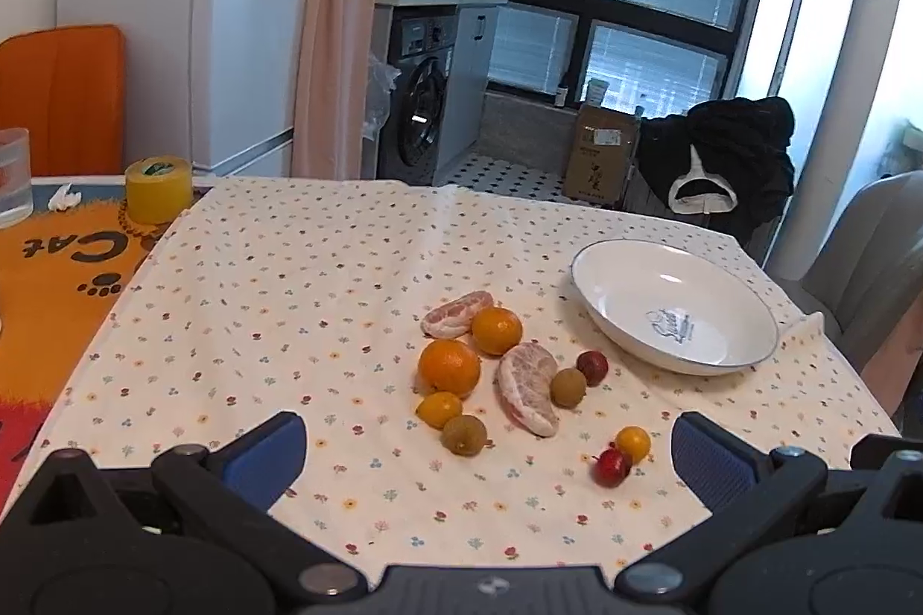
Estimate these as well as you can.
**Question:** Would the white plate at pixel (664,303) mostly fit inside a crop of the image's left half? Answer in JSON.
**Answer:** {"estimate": "no"}

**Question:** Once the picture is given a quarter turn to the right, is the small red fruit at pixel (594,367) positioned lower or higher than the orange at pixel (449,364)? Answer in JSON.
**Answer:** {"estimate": "lower"}

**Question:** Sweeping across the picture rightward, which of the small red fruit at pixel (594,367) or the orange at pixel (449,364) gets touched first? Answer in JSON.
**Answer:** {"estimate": "the orange"}

